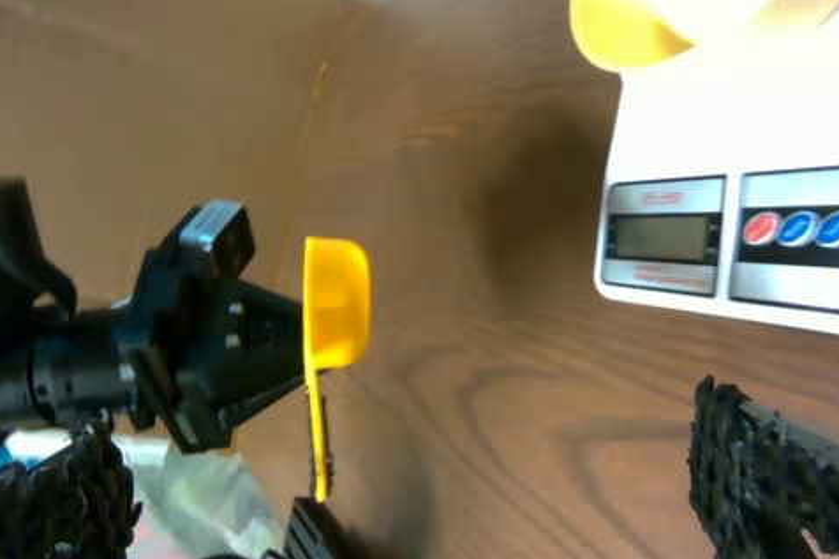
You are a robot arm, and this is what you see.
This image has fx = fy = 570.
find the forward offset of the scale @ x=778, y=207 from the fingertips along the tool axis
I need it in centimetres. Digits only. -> 14.8
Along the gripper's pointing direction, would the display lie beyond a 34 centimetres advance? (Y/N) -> N
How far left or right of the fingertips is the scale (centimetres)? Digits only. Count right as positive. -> +15.8
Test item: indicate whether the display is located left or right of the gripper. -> right
